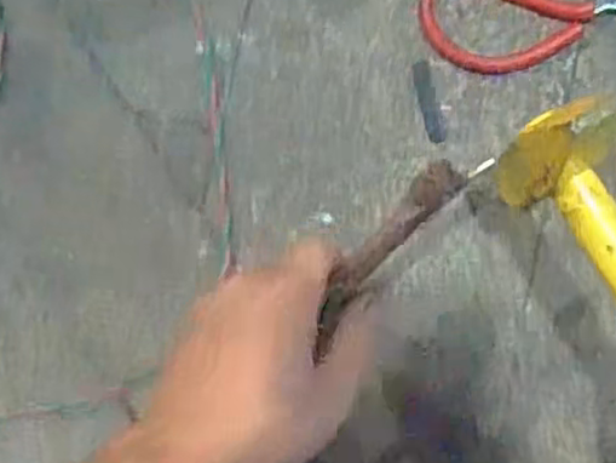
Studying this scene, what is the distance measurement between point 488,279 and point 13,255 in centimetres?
29.3

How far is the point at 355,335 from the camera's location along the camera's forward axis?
38.0 cm

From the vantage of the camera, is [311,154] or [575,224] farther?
[311,154]

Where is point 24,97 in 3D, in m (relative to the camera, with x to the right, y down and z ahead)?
(-0.174, -0.084, 0.555)

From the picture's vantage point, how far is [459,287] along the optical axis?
481mm

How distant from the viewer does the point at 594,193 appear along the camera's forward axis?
0.342 meters

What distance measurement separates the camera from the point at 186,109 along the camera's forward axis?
1.723ft

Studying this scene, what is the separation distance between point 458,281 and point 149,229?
0.617 ft

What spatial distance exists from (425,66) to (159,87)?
0.535 feet

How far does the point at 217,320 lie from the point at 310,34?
0.210 metres

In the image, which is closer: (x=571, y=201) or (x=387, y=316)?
(x=571, y=201)

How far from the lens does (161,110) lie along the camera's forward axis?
1.737ft

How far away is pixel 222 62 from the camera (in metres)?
0.517

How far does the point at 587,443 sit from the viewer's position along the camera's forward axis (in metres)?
0.459

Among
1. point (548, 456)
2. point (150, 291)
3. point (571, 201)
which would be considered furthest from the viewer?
point (150, 291)

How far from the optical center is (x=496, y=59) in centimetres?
47.7

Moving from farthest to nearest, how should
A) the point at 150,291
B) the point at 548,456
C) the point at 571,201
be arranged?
the point at 150,291 → the point at 548,456 → the point at 571,201

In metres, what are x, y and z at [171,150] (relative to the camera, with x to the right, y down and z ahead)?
(-0.081, -0.049, 0.528)

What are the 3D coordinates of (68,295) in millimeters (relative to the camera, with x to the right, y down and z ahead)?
(-144, 38, 546)

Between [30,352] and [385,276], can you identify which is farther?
[30,352]

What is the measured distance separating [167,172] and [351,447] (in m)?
0.195

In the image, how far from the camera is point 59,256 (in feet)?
1.804

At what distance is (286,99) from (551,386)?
8.85 inches
